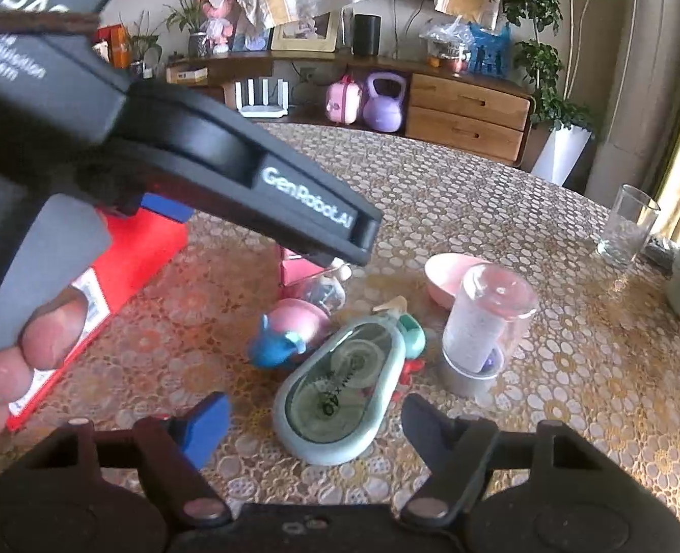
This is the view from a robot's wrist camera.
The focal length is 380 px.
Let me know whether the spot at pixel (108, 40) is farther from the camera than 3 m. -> No.
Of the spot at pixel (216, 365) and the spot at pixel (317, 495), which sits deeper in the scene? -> spot at pixel (216, 365)
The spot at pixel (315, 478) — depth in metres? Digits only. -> 0.157
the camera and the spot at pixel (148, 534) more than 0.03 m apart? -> Yes.
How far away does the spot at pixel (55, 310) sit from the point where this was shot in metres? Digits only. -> 0.095
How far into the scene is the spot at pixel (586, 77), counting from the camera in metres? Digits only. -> 1.248
